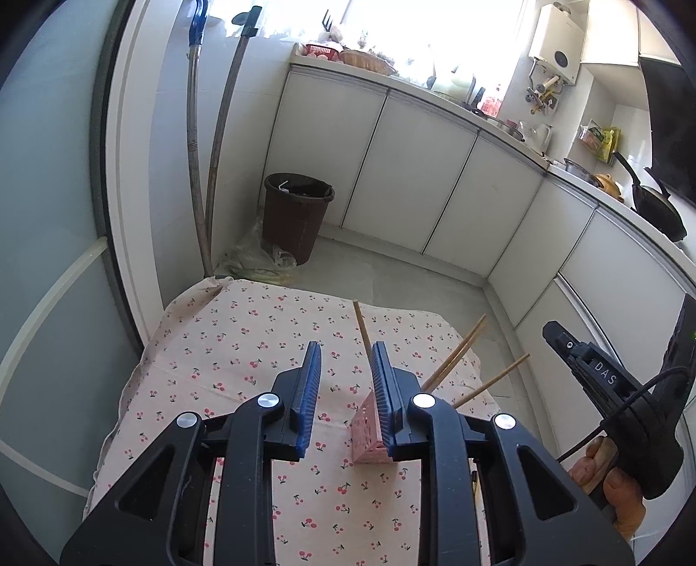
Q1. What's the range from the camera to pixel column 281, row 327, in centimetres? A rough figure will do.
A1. 43

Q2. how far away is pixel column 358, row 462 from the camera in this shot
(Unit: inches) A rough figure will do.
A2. 12

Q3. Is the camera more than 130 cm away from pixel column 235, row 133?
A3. no

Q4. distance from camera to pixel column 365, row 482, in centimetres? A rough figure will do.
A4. 27

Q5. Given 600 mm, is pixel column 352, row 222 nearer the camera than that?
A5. no

